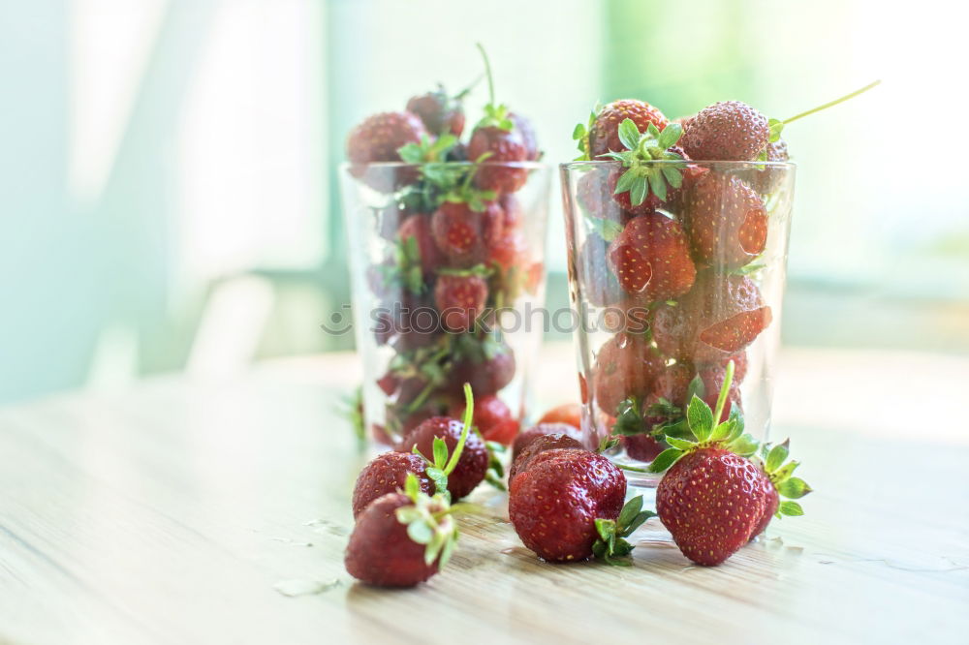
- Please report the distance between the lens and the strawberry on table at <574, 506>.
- 49.1 centimetres
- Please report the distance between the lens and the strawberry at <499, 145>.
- 61.9 centimetres
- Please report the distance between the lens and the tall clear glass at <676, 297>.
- 51.9 centimetres
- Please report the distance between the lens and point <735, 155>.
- 51.2 centimetres
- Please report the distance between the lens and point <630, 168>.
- 51.0 centimetres
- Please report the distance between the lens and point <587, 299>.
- 55.1 centimetres
